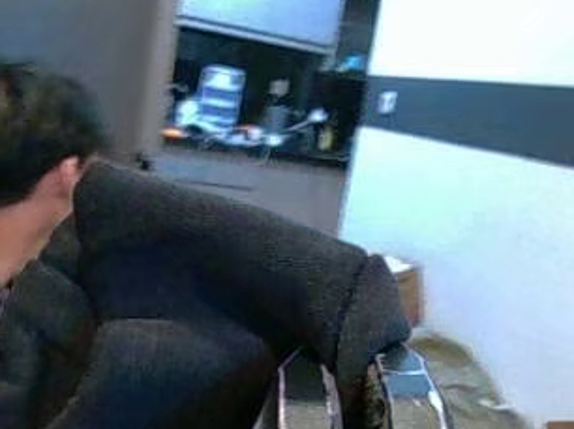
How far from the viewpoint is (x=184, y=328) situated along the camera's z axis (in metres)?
0.108

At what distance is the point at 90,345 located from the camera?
0.395 feet

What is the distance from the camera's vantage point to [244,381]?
10.2 centimetres

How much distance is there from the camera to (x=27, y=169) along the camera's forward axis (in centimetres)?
82.7

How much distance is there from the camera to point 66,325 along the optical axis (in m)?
0.124

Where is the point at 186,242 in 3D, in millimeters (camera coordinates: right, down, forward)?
(-15, 4, 111)

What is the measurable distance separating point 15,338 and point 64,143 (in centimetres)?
73.8

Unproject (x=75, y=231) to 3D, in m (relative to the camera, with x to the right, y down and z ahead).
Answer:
(-0.035, 0.003, 0.125)

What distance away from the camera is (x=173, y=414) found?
10.1cm

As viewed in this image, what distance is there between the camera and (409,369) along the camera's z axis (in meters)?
0.092

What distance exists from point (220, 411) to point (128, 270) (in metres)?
0.027

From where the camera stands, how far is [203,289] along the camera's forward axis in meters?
0.110

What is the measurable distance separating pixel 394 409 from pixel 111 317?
0.051 meters

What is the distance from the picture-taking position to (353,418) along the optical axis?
0.093m

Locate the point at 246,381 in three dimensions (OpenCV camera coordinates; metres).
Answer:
(-0.005, 0.023, 0.102)

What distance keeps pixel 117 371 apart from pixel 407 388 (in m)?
0.040
